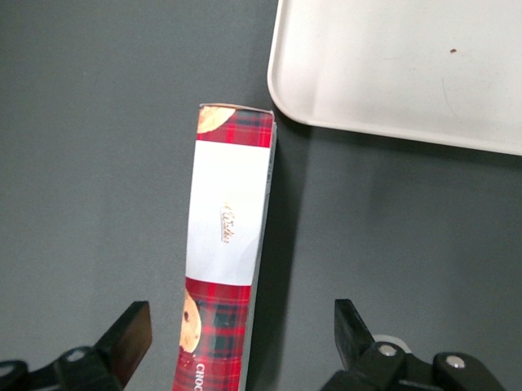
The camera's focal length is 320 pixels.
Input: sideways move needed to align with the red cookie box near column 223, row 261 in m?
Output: Left by 0.009 m
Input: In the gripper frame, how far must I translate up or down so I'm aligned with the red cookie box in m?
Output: Up by 0.020 m
